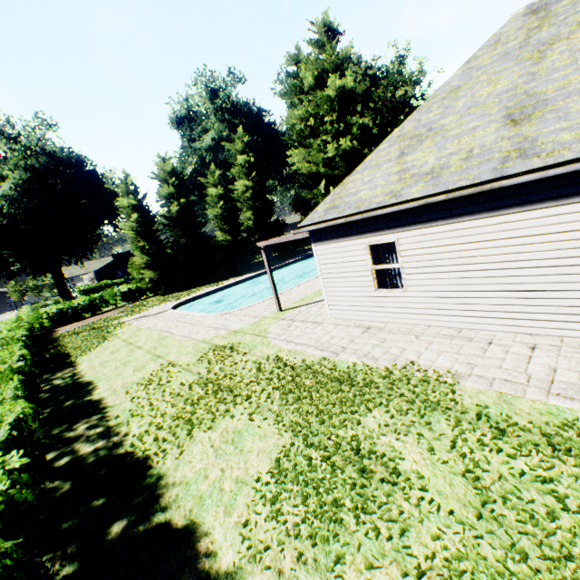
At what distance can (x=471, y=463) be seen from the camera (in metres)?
3.82

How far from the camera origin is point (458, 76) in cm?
859

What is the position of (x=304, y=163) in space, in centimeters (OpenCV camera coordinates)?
(180, -1524, 3497)

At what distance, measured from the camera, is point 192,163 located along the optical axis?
41.4 metres

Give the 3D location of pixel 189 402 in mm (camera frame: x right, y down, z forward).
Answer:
(-2439, 2748, 7062)

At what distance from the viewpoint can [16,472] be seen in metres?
3.30

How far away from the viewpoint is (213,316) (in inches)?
603

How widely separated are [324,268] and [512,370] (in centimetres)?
591

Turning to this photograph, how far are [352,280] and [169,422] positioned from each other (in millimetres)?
6401

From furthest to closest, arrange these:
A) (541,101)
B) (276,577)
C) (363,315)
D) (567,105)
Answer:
(363,315) → (541,101) → (567,105) → (276,577)

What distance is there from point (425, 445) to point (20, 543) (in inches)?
212

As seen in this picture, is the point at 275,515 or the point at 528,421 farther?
the point at 528,421

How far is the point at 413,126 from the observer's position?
8.67 m

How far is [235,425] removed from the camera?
5.84 meters

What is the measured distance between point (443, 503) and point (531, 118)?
7282mm

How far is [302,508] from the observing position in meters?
3.79

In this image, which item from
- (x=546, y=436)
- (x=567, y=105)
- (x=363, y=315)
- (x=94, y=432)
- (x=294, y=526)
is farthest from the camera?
(x=363, y=315)

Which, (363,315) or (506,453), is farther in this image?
(363,315)

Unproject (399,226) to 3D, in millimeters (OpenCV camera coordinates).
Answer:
(2895, -1694, 7688)

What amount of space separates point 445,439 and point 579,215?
15.6 ft

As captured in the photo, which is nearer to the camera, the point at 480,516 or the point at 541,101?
the point at 480,516

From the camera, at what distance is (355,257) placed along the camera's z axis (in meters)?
8.98

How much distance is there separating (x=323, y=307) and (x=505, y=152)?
7678mm
